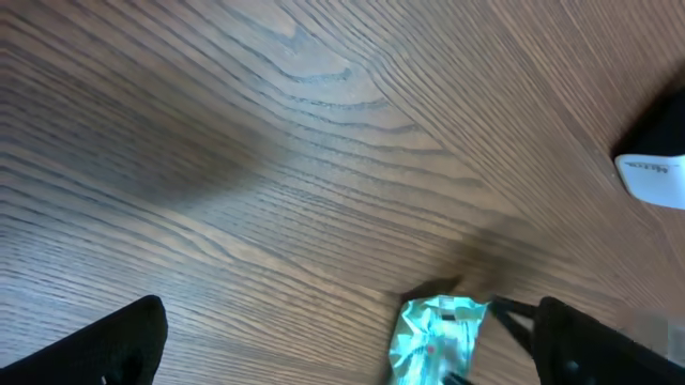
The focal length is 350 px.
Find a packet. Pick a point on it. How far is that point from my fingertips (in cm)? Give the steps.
Where the fingertips would meet: pixel (341, 316), depth ≈ 9.5 cm
Packet: pixel (435, 337), depth ≈ 27.4 cm
Ahead = object depth - fingertip depth = 27.4 - 9.5 = 17.9 cm
Right of the fingertips ≈ 7.2 cm
Down from the fingertips ≈ 8.0 cm
Total distance = sqrt(ahead^2 + right^2 + down^2) = sqrt(17.9^2 + 7.2^2 + 8.0^2) = 20.9 cm
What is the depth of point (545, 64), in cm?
26.4
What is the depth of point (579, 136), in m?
0.310
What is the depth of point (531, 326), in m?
0.280
